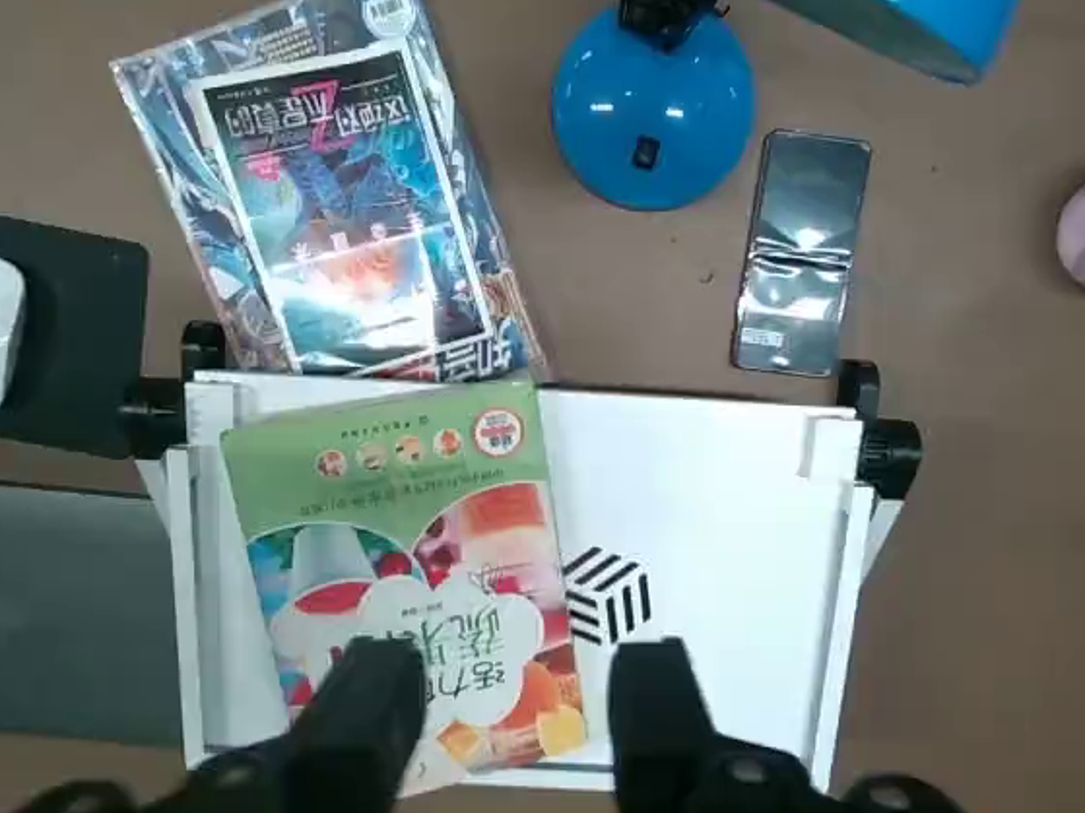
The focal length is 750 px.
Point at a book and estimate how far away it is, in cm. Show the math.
Pixel: (396, 517)
Edges: (265, 617), (560, 569)
Size in pixels = √((560 − 265)² + (617 − 569)²) = 299 px
Real size ≈ 16.8 cm
Depth = focal length × real size ÷ size in pixels = 750 × 16.8 ÷ 299 = 42.1 cm
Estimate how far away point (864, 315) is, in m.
0.551
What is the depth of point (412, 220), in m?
0.521
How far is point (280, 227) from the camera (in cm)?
49.8
